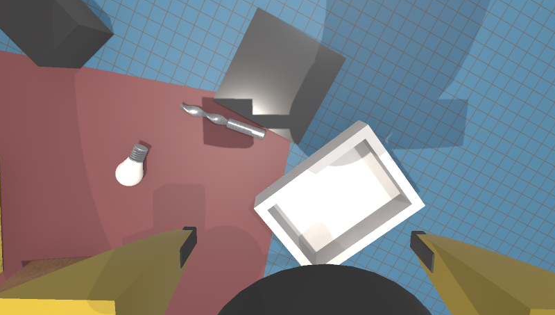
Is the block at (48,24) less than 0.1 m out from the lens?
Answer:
No.
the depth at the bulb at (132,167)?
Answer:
0.278 m.
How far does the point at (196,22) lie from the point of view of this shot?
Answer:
0.270 m.
